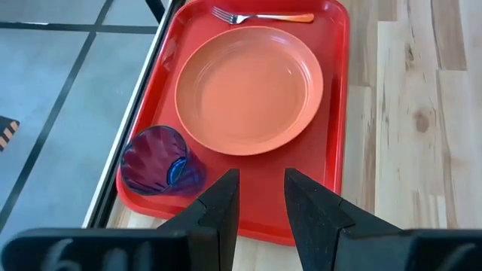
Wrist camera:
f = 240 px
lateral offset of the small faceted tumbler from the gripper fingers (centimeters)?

Left by 14.1cm

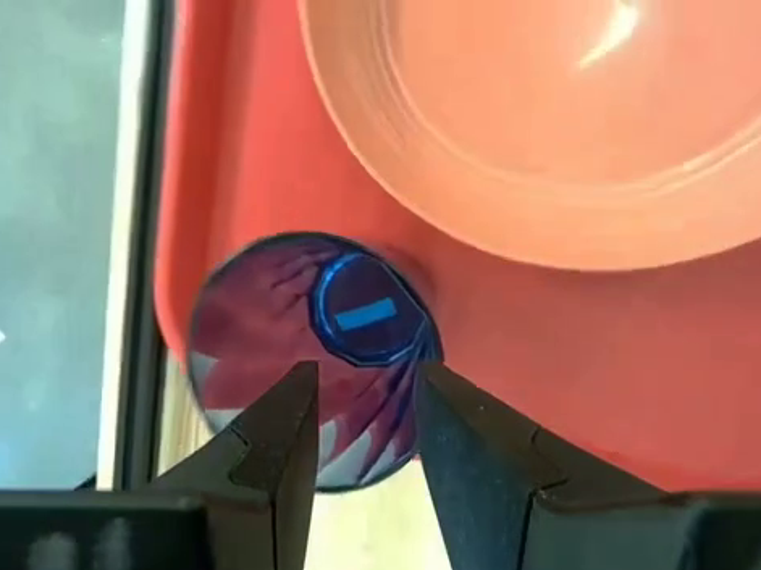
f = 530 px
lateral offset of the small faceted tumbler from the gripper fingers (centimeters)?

Left by 2.5cm

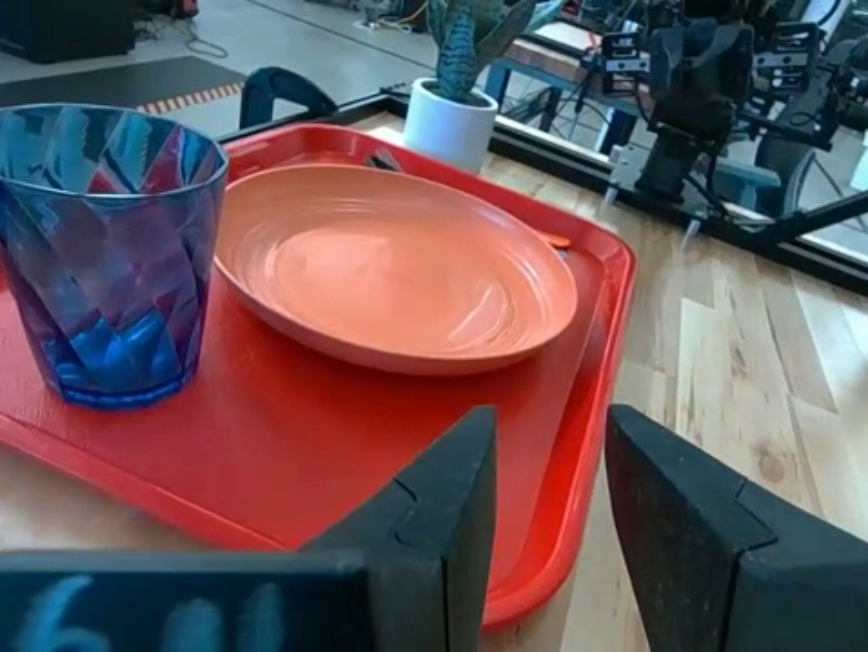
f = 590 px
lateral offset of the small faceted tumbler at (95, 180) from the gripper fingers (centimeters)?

Left by 19.4cm

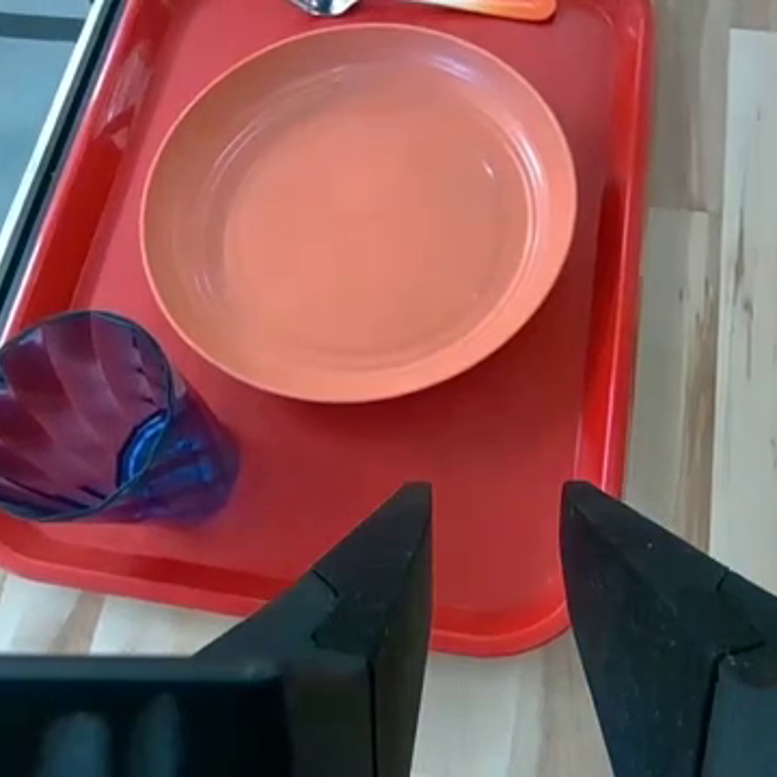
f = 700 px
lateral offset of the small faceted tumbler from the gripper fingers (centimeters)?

Left by 19.3cm

